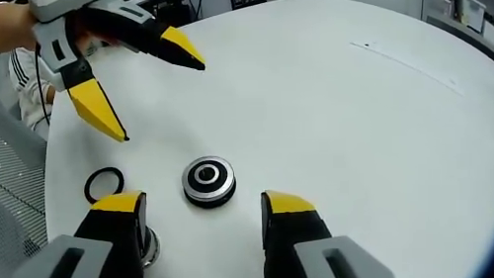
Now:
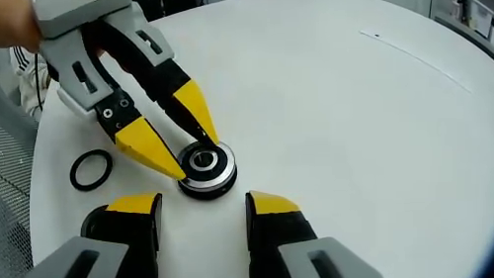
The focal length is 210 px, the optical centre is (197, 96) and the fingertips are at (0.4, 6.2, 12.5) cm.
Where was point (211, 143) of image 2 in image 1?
[213, 159]
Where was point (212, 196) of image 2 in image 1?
[215, 205]
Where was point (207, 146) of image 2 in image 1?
[209, 162]
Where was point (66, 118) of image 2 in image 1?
[74, 132]
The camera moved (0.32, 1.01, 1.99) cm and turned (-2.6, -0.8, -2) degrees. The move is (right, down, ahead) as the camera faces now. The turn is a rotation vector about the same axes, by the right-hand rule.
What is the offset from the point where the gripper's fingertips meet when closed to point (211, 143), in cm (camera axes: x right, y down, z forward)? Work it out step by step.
In image 1: (213, 159)
Lens distortion: small
Without the rotation = (213, 159) rotated by (2.6, 0.8, 2) degrees = (214, 149)
Parallax in y = 149 - 143 = 6 px, too small to triangulate
Depth by eye: about 13.7 cm
Right of the camera = (x - centre x) * depth / focal length = (211 - 197) * 13.7 / 210 = 0.9 cm
Down from the camera = (y - centre y) * depth / focal length = (143 - 96) * 13.7 / 210 = 3.1 cm
Offset = (right, down, depth) - fingertips = (0.9, 3.1, 13.7) - (0.4, 6.2, 12.5) = (0.5, -3.1, 1.2) cm
Is that point where the fingertips would close? no
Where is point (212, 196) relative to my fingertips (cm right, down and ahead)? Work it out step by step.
In image 1: (215, 205)
Lens distortion: too large to triangulate
Depth by eye: about 12.5 cm
Right of the camera: about 0.9 cm
Down from the camera: about 6.5 cm
Offset = (right, down, depth) - fingertips = (0.9, 6.5, 12.5) - (0.4, 6.2, 12.5) = (0.5, 0.3, 0.0) cm
Is that point where the fingertips would close? yes
